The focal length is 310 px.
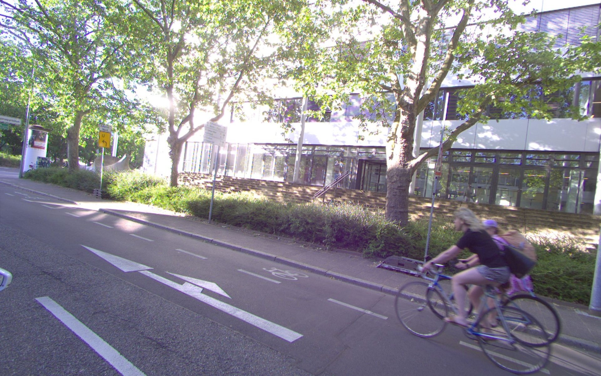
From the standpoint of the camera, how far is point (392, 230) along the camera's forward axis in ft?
27.3

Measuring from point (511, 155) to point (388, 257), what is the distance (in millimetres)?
18717

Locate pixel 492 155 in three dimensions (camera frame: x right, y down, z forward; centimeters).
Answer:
(1374, -281, 2229)

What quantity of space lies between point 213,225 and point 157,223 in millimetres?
1831

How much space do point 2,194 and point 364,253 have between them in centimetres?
1512

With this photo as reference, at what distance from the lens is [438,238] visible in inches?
325

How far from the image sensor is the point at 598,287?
226 inches

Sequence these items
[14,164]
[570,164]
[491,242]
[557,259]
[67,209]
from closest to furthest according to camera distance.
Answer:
[491,242]
[557,259]
[67,209]
[570,164]
[14,164]

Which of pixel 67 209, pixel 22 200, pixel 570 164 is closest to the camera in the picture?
pixel 67 209

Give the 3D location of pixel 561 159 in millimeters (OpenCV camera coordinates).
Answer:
(17025, -2335, 20266)

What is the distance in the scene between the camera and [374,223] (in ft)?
28.6

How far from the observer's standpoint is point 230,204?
11688mm

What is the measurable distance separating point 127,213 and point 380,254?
9.37 meters

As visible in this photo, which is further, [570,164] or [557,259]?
[570,164]

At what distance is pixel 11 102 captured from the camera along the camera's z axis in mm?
37703

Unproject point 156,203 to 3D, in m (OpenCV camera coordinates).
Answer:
(-6.32, 0.30, 13.38)

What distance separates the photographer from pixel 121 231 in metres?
8.42

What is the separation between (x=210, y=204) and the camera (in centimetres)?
1210

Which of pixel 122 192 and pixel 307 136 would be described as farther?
pixel 307 136

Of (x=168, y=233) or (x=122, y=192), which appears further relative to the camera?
(x=122, y=192)

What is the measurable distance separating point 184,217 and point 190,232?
10.5 feet

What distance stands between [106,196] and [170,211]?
4.71 m

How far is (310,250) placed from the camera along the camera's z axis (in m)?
8.60
